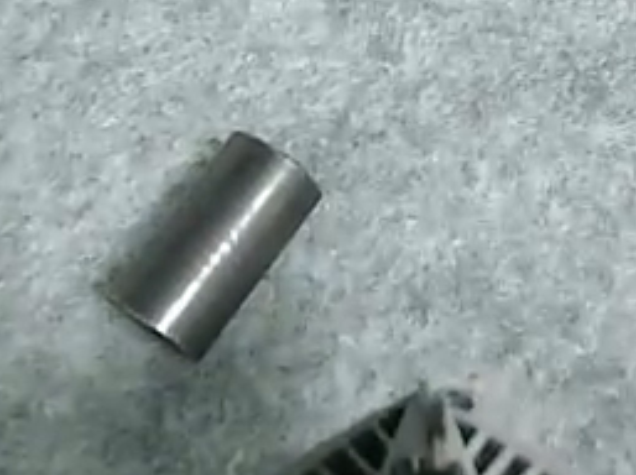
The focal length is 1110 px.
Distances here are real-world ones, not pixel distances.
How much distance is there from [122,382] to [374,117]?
6.1 cm

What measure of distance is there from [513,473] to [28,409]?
0.10 meters

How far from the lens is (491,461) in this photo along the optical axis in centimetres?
11.3

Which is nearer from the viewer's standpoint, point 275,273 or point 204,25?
point 275,273

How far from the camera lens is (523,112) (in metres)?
0.19

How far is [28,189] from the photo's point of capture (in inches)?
8.00

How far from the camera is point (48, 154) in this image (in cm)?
20.5

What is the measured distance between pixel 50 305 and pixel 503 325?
0.07m

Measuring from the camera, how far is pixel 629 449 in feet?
0.54

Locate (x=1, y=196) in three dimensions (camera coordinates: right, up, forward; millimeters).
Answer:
(-54, 7, 204)

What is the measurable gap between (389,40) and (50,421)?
8.5 centimetres

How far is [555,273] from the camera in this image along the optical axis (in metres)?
0.18

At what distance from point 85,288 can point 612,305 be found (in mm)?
87

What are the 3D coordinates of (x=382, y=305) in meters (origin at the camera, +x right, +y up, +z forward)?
(0.010, -0.011, 0.181)

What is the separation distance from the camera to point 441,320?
0.18 meters

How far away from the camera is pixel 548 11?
0.20m

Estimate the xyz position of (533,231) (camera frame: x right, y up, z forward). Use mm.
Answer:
(35, 1, 180)

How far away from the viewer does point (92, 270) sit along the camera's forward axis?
194mm

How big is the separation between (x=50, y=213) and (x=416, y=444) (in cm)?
10.4
